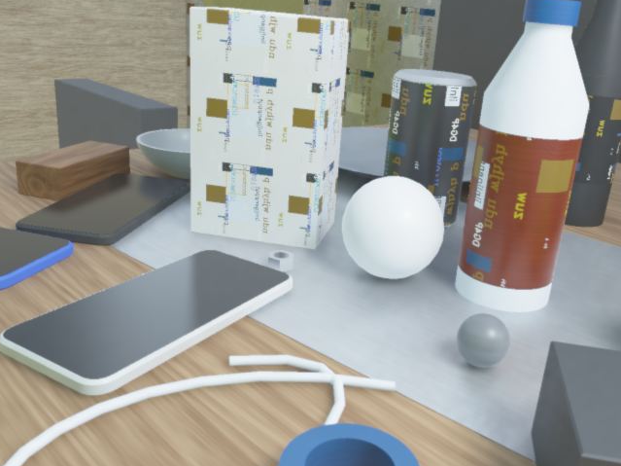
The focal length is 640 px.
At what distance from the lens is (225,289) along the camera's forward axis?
37.1 centimetres

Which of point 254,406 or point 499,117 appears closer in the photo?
point 254,406

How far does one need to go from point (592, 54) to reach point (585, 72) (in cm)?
1.5

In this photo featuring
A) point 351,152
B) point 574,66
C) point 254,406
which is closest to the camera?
point 254,406

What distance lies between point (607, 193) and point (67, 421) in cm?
47.8

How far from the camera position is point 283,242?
46.3 cm

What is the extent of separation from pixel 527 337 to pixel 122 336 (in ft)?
0.712

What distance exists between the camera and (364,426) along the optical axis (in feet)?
0.792

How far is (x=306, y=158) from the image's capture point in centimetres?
43.8

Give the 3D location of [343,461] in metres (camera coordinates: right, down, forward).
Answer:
(0.013, 0.086, 0.238)

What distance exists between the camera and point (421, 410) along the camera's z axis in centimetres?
28.5

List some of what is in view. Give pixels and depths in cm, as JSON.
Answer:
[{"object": "block", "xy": [70, 169], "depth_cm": 53.0}, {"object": "bottle", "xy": [525, 164], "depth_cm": 35.2}, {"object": "can", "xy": [431, 133], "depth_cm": 48.3}, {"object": "phone", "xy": [142, 320], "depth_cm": 33.1}]

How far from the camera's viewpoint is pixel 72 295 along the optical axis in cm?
37.4

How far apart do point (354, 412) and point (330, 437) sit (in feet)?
0.159

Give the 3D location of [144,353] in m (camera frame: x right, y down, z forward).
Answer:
(-0.077, 0.056, 0.302)

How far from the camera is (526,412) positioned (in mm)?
285

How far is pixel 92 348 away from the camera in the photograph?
0.304 m
